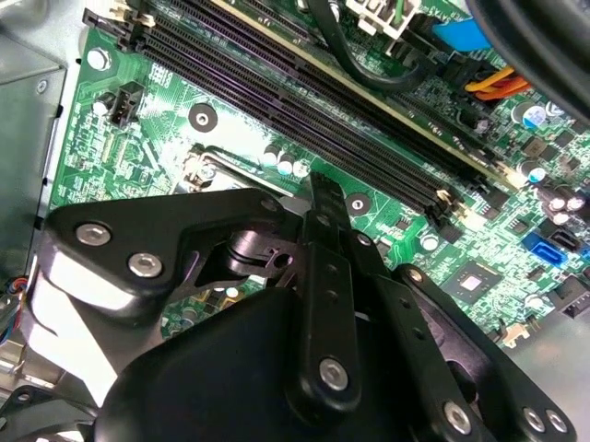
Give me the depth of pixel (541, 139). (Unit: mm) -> 141
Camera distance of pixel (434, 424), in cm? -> 6.2
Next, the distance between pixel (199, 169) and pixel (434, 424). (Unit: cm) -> 12.8
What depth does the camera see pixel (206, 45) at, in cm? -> 12.8
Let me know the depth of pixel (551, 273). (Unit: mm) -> 173
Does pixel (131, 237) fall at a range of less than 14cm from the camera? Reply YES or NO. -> YES
